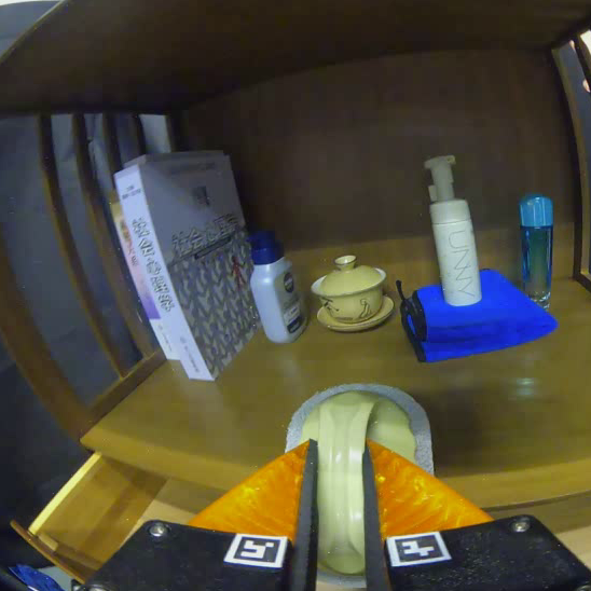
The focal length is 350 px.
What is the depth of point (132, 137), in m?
0.34
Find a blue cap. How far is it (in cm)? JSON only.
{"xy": [535, 205], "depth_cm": 29.9}
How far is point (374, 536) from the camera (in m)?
0.07
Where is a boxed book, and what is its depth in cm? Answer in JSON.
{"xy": [176, 187], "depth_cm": 29.8}
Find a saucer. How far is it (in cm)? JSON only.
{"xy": [376, 318], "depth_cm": 37.6}
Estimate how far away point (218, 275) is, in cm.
36.3
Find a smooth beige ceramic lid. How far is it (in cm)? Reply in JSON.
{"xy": [353, 278], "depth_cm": 36.8}
